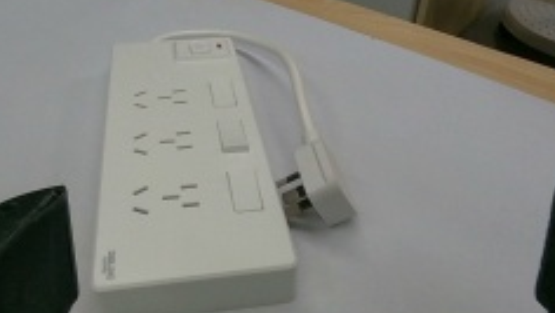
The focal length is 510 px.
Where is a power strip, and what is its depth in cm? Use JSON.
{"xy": [194, 243], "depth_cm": 22.1}
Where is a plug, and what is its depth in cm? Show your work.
Location: (311, 189)
Edges: (295, 153), (325, 222)
Size in pixels = √((325 − 295)² + (222 − 153)²) = 75 px
True size ≈ 3.8 cm
Distance = focal length × true size ÷ size in pixels = 510 × 3.8 ÷ 75 = 25.8 cm
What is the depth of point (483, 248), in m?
0.256
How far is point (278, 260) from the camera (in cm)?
21.6
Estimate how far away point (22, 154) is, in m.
0.304
